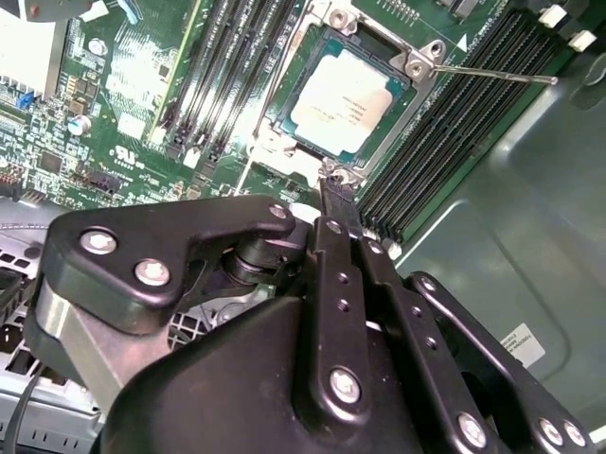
How far away from the viewer does the point at [454, 437] sit in centimetres? Round it. Reply in plain English. Depth: 6 centimetres.
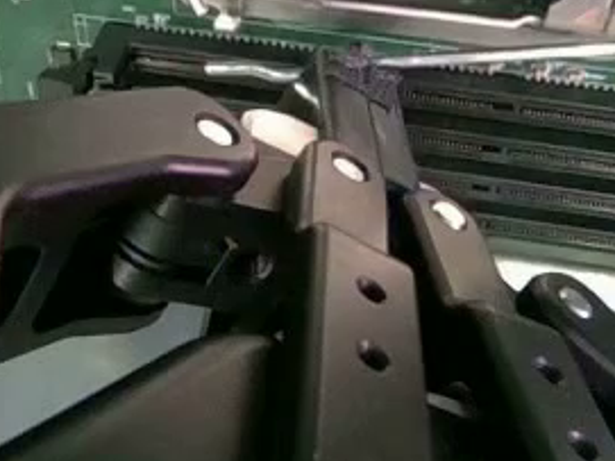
How far away from the viewer does the point at [225, 296] sit in centimetres? Round it. Reply in plain English. Depth: 11 centimetres.
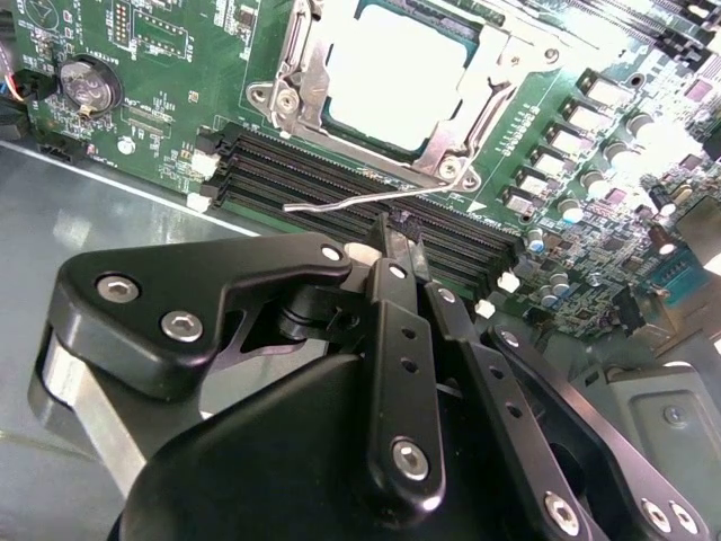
How far away from the viewer does the point at [196, 79] sit in centimetres? Round it. Reply in plain English. Depth: 18 centimetres.
